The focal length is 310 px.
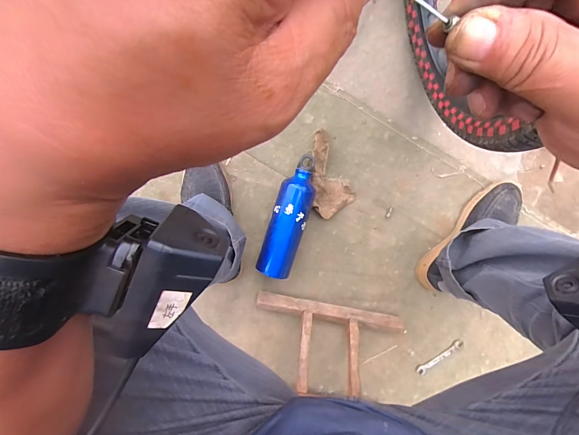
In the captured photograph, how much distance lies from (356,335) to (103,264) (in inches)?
23.53

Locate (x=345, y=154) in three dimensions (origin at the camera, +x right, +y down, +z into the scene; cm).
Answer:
(11.3, -12.8, 63.4)

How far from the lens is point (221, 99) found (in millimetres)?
79

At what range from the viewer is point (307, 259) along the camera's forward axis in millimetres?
672

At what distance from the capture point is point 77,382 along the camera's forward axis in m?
0.149

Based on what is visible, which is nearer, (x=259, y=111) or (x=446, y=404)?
(x=259, y=111)

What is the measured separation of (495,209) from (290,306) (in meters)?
0.450

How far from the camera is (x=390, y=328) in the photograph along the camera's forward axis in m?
0.664

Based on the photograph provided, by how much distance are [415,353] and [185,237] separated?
0.728 metres

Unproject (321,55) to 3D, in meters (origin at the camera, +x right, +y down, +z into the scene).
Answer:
(0.009, -0.048, 0.093)

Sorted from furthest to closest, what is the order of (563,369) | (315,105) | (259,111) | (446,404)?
(315,105) > (446,404) > (563,369) > (259,111)

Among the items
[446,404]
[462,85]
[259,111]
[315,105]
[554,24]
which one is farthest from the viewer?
[315,105]

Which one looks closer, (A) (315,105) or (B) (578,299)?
(B) (578,299)

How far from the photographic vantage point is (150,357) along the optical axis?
242 mm

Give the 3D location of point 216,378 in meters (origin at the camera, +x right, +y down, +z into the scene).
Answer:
(-0.066, 0.144, 0.280)

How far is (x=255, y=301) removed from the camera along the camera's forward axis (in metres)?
0.676

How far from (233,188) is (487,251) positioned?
47.2 cm

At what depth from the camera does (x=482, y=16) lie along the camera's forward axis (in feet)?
0.364

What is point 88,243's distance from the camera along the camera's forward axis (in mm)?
103

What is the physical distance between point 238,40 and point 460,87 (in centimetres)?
10.7

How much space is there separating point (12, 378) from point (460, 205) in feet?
2.346

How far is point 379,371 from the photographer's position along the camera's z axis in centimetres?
71.2

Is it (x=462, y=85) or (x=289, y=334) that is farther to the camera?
(x=289, y=334)
